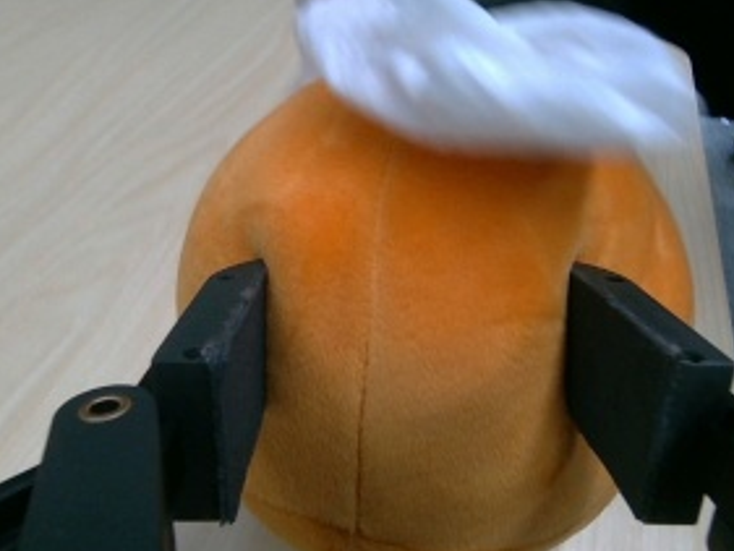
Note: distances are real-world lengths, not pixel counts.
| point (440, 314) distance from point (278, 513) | 4.5 centimeters |
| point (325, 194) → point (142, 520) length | 5.6 centimeters |
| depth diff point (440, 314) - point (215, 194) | -2.6 centimeters |
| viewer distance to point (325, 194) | 9.2 centimeters |
